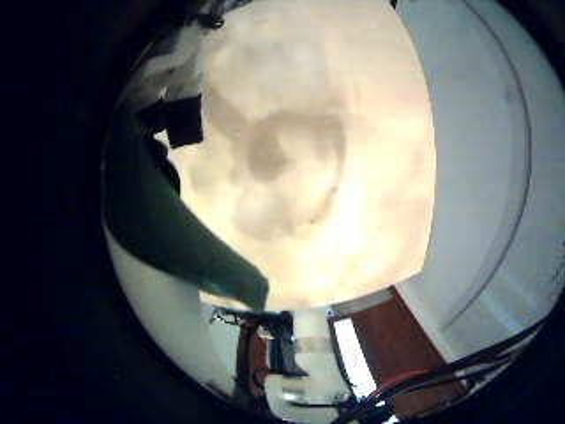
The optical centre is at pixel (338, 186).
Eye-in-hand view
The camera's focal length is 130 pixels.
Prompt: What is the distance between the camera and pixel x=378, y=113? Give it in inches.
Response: That's 7.7 in.

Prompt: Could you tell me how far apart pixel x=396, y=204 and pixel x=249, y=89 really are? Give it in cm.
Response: Estimated: 32.1 cm.

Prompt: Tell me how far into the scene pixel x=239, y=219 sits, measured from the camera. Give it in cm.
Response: It's roughly 18.8 cm from the lens.

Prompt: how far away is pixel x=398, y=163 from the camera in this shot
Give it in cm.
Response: Estimated at 22.3 cm.

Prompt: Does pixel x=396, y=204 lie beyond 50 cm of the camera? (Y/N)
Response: N

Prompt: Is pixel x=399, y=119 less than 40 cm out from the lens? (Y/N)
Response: Y

